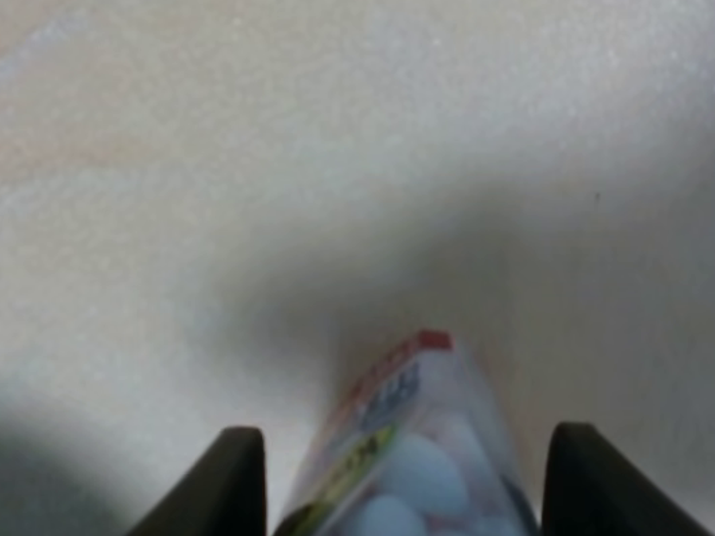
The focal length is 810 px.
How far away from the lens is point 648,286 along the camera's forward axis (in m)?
0.127

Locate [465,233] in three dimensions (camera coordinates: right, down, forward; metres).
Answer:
(0.017, -0.006, 0.129)

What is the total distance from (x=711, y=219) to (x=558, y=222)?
0.076 feet

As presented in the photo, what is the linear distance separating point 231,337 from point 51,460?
0.124 feet

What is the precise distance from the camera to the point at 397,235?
0.428 feet

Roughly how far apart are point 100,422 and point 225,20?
0.226 feet

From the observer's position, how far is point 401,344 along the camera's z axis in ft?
0.424

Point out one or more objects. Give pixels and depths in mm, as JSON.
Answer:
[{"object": "candy bottle", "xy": [397, 482], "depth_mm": 86}]

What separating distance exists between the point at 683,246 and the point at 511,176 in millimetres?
29

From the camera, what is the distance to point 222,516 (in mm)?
96

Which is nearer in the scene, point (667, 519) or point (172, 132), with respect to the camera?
point (667, 519)

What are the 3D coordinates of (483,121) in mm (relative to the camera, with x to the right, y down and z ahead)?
(20, -23, 127)

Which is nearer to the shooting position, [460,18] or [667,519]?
[667,519]

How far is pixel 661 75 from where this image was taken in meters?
0.124

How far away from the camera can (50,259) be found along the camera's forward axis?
136mm

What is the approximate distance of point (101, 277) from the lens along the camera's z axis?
13.5 centimetres

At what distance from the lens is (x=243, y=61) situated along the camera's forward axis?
5.08 inches
